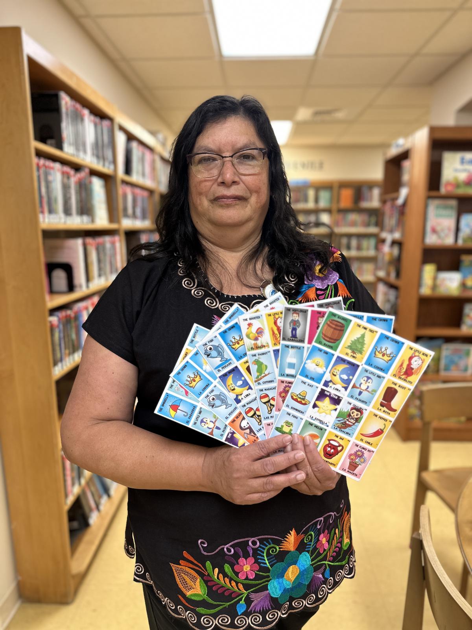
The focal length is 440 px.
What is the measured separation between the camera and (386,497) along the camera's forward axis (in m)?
2.84

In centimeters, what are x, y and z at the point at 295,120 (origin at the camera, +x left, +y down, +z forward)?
(-77, -251, 566)

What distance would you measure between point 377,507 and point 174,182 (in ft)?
8.06

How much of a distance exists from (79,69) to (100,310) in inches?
103

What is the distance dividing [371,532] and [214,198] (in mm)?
2280

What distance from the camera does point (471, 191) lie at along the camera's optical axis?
3441mm

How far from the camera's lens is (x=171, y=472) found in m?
0.92

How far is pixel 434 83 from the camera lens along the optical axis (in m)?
4.13

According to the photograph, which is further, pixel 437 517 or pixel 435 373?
pixel 435 373

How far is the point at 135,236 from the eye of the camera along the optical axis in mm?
3682

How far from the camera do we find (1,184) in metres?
1.64

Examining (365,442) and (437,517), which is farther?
(437,517)

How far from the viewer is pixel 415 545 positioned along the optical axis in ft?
3.35

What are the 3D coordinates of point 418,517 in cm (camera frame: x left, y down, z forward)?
(-94, 104, 226)

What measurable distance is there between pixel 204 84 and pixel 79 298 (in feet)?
8.97

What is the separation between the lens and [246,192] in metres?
1.03

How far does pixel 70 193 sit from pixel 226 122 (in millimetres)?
1259

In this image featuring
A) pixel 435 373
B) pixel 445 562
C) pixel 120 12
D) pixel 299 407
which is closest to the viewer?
pixel 299 407

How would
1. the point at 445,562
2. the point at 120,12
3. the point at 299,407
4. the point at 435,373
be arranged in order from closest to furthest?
the point at 299,407 → the point at 445,562 → the point at 120,12 → the point at 435,373

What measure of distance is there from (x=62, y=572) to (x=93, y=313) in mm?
1580

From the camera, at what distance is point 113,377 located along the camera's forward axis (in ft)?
3.22

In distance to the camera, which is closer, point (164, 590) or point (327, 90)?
point (164, 590)

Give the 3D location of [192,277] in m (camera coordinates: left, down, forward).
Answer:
(0.10, -0.09, 1.06)
